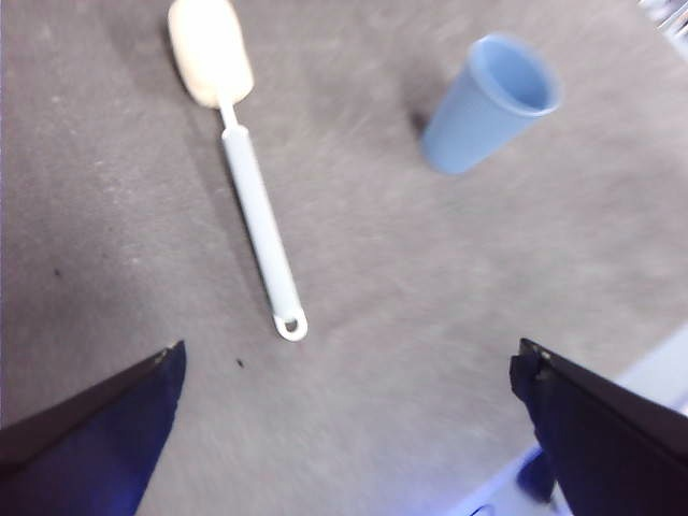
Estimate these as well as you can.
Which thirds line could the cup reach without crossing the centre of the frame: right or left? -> Right
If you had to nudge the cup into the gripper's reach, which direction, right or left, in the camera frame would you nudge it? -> Left
